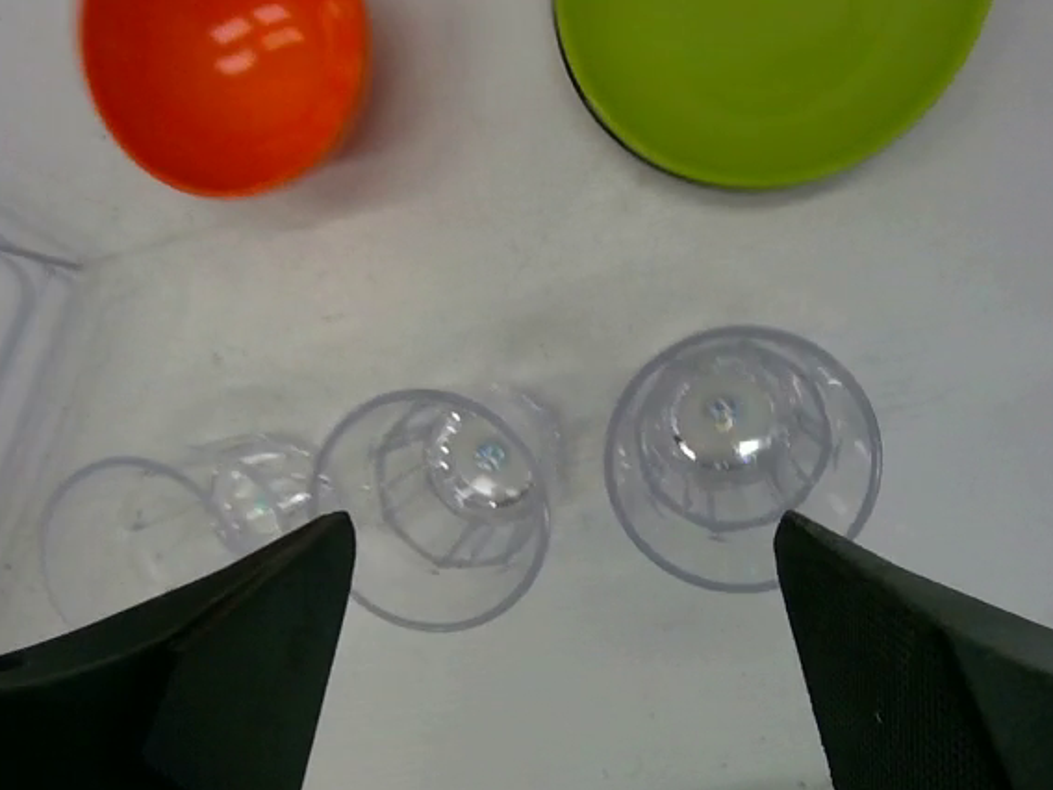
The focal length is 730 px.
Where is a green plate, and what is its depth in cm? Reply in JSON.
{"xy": [738, 71], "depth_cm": 27.5}
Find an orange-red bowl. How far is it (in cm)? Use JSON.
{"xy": [227, 65], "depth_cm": 29.2}
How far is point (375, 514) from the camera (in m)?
0.341
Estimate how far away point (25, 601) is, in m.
0.380
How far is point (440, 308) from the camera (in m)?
0.321
